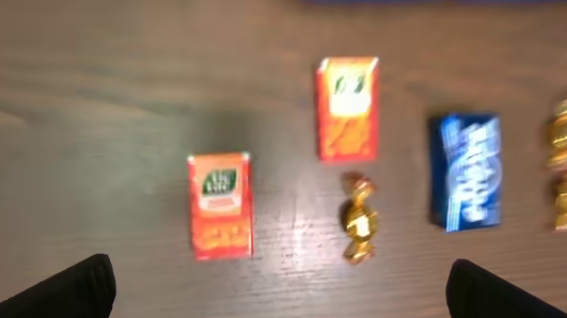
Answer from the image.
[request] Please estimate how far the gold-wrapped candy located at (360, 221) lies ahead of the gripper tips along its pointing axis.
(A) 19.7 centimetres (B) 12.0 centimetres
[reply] B
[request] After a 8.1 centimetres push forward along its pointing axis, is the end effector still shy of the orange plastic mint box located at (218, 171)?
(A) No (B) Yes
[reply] B
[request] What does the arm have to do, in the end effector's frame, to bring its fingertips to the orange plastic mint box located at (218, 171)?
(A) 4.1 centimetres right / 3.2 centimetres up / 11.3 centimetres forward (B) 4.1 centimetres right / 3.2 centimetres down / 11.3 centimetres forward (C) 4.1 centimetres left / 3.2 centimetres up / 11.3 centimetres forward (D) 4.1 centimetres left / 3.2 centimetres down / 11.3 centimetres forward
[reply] D
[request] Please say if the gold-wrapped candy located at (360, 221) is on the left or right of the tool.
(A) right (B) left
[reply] A
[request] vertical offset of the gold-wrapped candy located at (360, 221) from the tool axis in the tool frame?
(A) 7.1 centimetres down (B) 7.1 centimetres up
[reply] A
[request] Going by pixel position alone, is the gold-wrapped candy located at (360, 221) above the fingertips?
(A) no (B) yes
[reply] B
